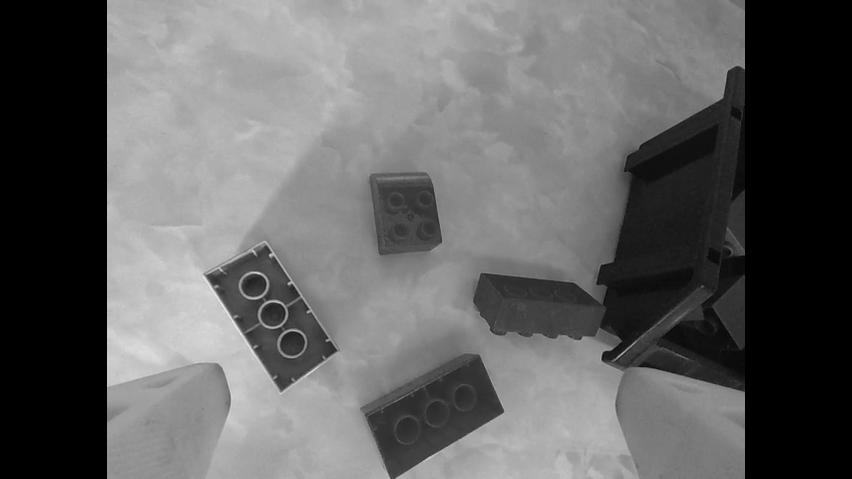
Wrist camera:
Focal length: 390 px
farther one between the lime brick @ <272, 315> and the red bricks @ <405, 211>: The red bricks.
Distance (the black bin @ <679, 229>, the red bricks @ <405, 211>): 6 inches.
